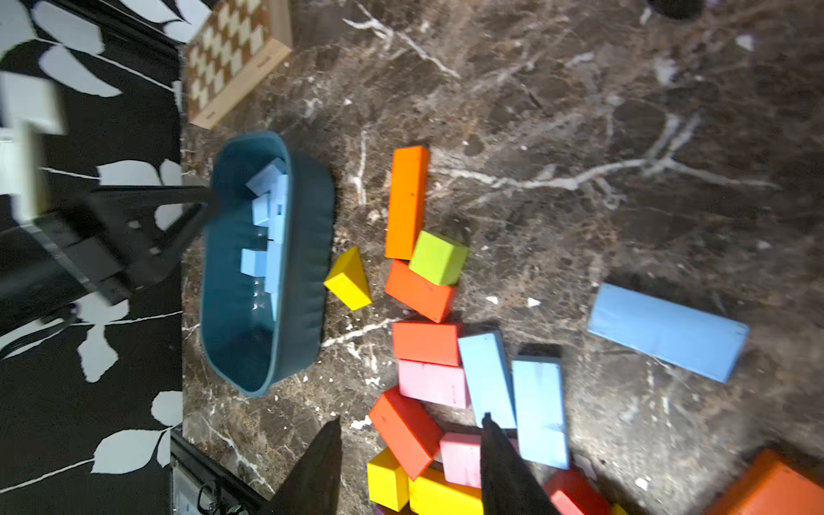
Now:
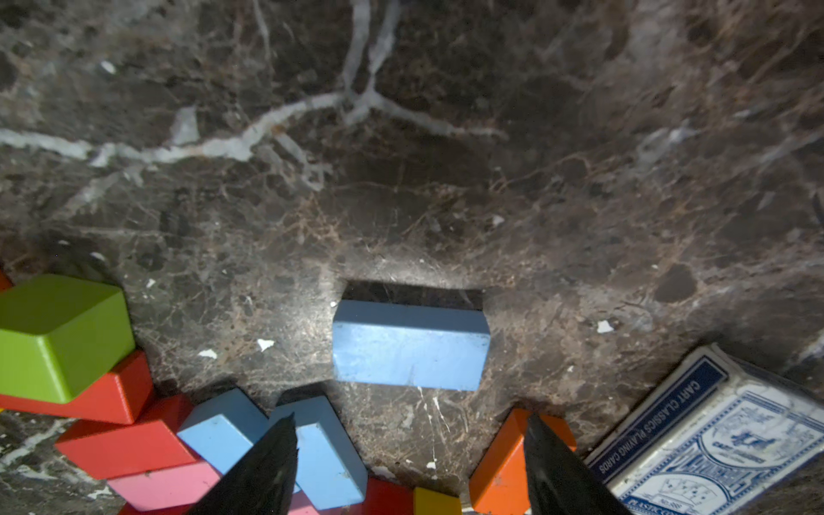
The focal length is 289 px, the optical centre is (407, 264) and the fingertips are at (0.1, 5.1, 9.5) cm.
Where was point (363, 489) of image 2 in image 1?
[568, 461]
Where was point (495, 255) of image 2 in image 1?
[757, 273]
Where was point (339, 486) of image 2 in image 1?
[550, 439]
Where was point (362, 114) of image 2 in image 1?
[658, 170]
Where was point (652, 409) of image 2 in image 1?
out of view
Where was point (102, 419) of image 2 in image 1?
[425, 315]
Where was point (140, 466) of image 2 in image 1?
[423, 357]
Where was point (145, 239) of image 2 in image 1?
[495, 224]
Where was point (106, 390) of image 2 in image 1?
[443, 294]
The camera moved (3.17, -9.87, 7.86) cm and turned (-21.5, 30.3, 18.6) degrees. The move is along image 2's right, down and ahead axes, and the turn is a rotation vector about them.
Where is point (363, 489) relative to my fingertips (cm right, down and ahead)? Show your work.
In image 1: (568, 461)
Lens distortion: small
With the camera's turn undone = (568, 461) rotated by (21.5, -30.3, -18.6) degrees = (418, 291)
Shift in y = 291 - 489 = -198 px
Pixels from centre = 291 - 264 = 27 px
Depth = (focal length * move down - pixels from centre * move ahead) / shift = (289 * (-9.87) - 27 * 7.86) / (-198) = (-2852.43 - 212.22) / (-198) = -3064.65 / (-198) = 15.5 cm
Right of the camera: about -2.4 cm
Down from the camera: about 11.2 cm
From the fingertips = (right, down, depth) - fingertips = (-2.4, 11.2, 15.5) - (0.1, 5.1, 9.5) = (-2.5, 6.1, 6.0) cm
If I closed now, would that point be between the fingertips? no
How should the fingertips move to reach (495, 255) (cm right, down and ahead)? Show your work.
In image 1: (757, 273)
Lens distortion: small
With the camera's turn undone = (757, 273) rotated by (21.5, -30.3, -18.6) degrees = (505, 110)
Shift in y = 110 - 255 = -145 px
Pixels from centre = 110 - 264 = -154 px
Depth = (focal length * move down - pixels from centre * move ahead) / shift = (289 * (-9.87) - (-154) * 7.86) / (-145) = (-2852.43 - (-1210.44)) / (-145) = -1641.99 / (-145) = 11.3 cm
Right of the camera = (x - centre x) * depth / focal length = (495 - 407) * 11.3 / 289 = 3.4 cm
Down from the camera = (y - centre y) * depth / focal length = (255 - 264) * 11.3 / 289 = -0.4 cm
From the fingertips = (right, down, depth) - fingertips = (3.4, -0.4, 11.3) - (0.1, 5.1, 9.5) = (3.3, -5.5, 1.8) cm
If I closed now, would that point be between the fingertips? no
